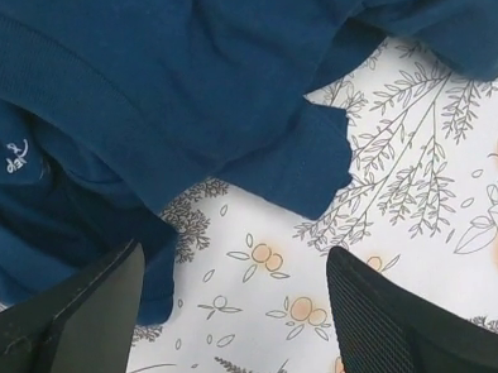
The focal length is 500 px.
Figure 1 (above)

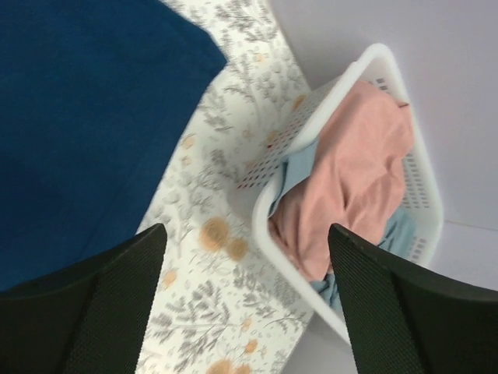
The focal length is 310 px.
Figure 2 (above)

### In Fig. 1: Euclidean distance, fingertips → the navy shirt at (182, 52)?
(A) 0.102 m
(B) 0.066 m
B

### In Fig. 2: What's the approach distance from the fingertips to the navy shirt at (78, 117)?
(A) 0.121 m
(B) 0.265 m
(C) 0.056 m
A

